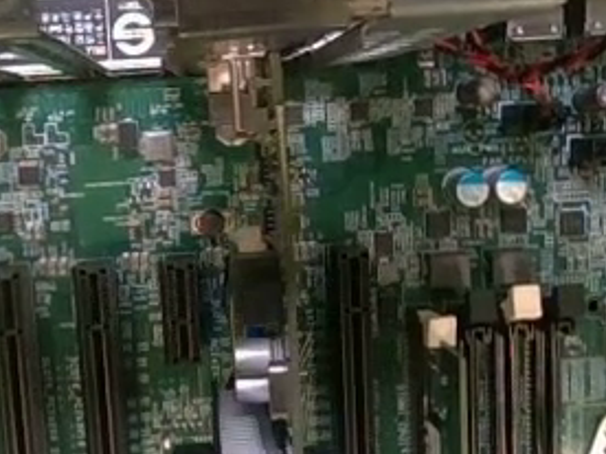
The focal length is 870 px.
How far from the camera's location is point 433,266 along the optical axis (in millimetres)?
217

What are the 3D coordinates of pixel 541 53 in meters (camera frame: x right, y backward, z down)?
(0.055, -0.210, -0.041)

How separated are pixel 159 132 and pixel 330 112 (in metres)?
0.042

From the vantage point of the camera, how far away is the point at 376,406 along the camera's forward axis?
221 millimetres

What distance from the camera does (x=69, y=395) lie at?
210 mm

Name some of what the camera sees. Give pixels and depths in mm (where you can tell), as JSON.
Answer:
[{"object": "motherboard", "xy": [64, 178], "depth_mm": 203}, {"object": "gpu", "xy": [279, 332]}]

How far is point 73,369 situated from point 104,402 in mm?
11

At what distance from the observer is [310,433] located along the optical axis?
21.9 centimetres

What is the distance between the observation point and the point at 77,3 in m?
0.201

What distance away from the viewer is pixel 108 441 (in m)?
0.210

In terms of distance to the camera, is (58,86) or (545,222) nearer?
(58,86)

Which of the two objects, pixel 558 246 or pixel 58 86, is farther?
pixel 558 246

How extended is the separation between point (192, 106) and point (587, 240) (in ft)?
0.339

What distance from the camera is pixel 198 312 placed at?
0.207m

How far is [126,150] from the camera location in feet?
0.670

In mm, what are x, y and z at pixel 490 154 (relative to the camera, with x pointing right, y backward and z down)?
(45, -218, -18)

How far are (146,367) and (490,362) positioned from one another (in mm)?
85

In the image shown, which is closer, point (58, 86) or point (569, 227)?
point (58, 86)
